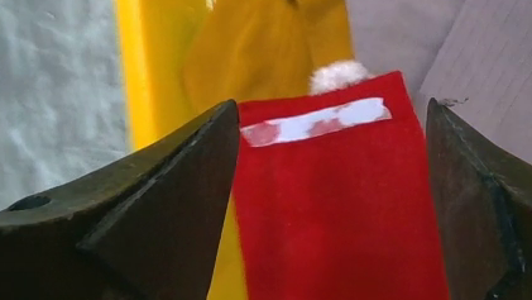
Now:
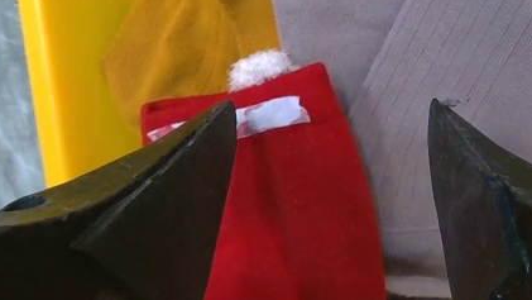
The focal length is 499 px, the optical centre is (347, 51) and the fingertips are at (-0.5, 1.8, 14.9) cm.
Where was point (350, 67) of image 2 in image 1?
[409, 78]
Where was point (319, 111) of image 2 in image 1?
[398, 110]
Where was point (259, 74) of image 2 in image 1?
[342, 79]
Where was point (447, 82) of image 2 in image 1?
[484, 92]
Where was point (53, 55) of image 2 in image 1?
[148, 58]
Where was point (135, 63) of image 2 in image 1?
[212, 70]
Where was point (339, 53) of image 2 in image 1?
[400, 66]
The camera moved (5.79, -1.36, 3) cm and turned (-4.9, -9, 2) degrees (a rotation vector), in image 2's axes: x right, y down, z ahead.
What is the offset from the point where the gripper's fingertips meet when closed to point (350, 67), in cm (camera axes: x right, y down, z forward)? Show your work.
Same point in image 1: (409, 78)
Lens distortion: small
Corrected for the turn = (409, 78) rotated by (4.9, 9, -2) degrees = (491, 32)
Disparity in x = 491 - 350 = 141 px
Pixels from centre = 491 - 347 = 144 px
Depth = (focal length × move right - pixels from centre × move ahead) / disparity = (499 × 5.79 - 144 × 3) / 141 = (2889.21 - 432) / 141 = 2457.21 / 141 = 17.4 cm
Right of the camera = (x - centre x) × depth / focal length = (350 - 347) × 17.4 / 499 = 0.1 cm
Down from the camera = (y - centre y) × depth / focal length = (67 - 51) × 17.4 / 499 = 0.6 cm
From the fingertips = (right, down, depth) - fingertips = (0.1, 0.6, 17.4) - (-0.5, 1.8, 14.9) = (0.6, -1.2, 2.5) cm
Between the fingers? no
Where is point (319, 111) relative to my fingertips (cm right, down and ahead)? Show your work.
Same point in image 1: (398, 110)
Lens distortion: small
Corrected for the turn = (398, 110) rotated by (4.9, 9, -2) degrees = (480, 65)
Disparity in x = 480 - 319 = 161 px
Pixels from centre = 480 - 347 = 133 px
Depth = (focal length × move right - pixels from centre × move ahead) / disparity = (499 × 5.79 - 133 × 3) / 161 = (2889.21 - 399) / 161 = 2490.21 / 161 = 15.5 cm
Right of the camera = (x - centre x) × depth / focal length = (319 - 347) × 15.5 / 499 = -0.9 cm
Down from the camera = (y - centre y) × depth / focal length = (111 - 51) × 15.5 / 499 = 1.9 cm
From the fingertips = (right, down, depth) - fingertips = (-0.9, 1.9, 15.5) - (-0.5, 1.8, 14.9) = (-0.4, 0.1, 0.6) cm
Between the fingers? yes
